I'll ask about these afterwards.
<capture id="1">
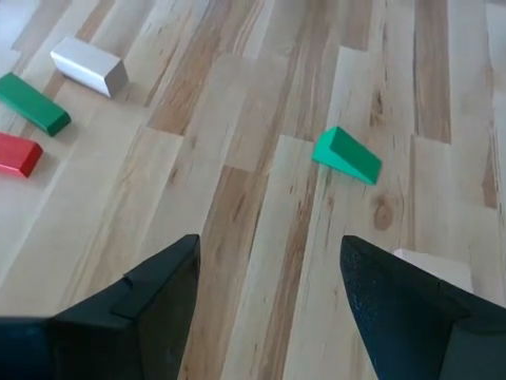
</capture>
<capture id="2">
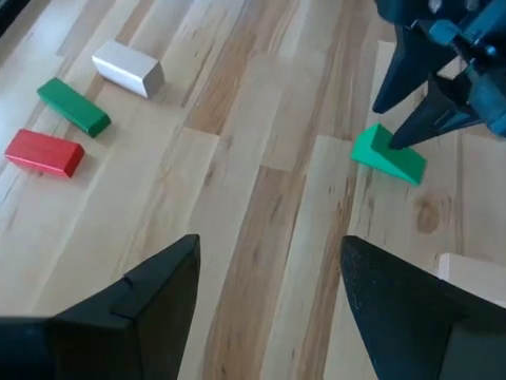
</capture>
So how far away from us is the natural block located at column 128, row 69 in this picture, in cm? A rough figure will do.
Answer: 32 centimeters
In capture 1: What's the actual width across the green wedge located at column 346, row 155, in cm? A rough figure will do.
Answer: 3 centimeters
